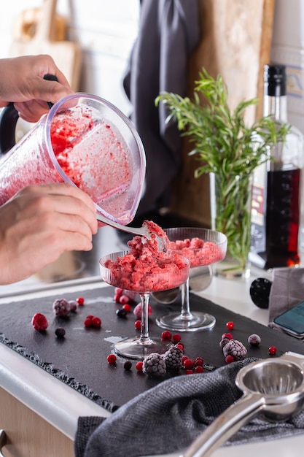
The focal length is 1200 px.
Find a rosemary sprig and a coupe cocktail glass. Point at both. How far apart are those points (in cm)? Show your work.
Rosemary sprig: at (225, 149), depth ≈ 175.7 cm
Coupe cocktail glass: at (144, 294), depth ≈ 148.9 cm
Offset across the image ≈ 22.9 cm
Depth offset = 175.7 - 148.9 = 26.8 cm
Straight-line distance = √(offset across the image² + depth offset²) = √(22.9² + 26.8²) = 35.3 cm
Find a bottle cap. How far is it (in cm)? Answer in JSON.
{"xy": [275, 80], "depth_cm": 173.0}
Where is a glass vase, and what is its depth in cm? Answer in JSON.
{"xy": [232, 220], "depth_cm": 177.6}
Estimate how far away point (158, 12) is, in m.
2.028
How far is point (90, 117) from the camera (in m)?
1.522
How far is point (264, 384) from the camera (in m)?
1.341
